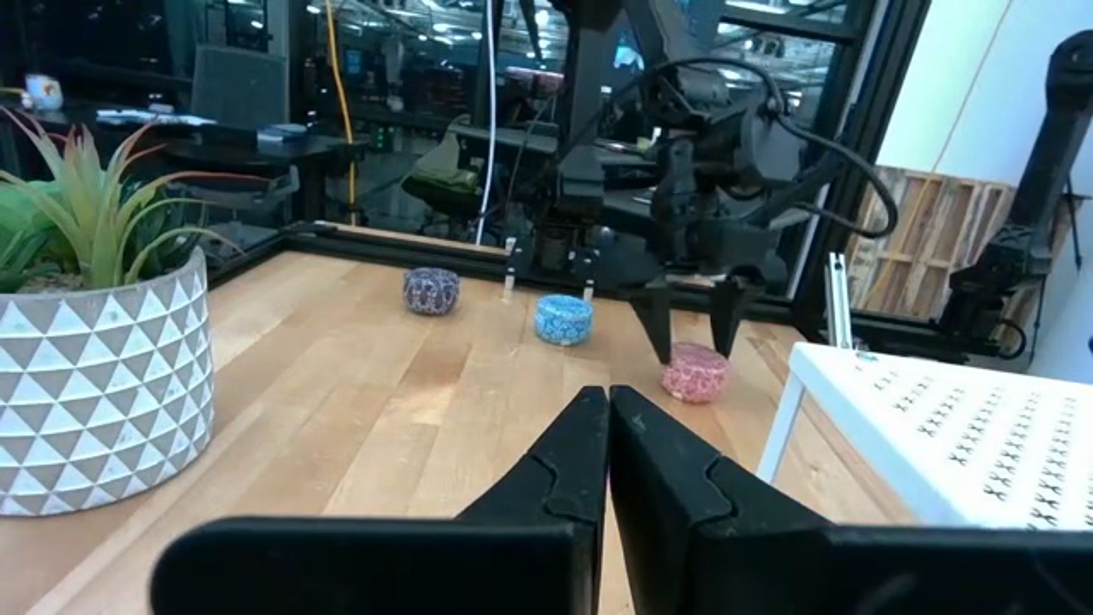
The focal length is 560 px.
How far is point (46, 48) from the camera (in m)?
3.079
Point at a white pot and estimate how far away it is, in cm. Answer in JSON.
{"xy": [105, 349], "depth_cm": 27.4}
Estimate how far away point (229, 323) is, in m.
0.530
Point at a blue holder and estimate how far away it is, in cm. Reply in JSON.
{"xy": [564, 313], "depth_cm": 59.3}
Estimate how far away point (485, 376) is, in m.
0.514
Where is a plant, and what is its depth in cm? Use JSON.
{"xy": [96, 216], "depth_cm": 27.5}
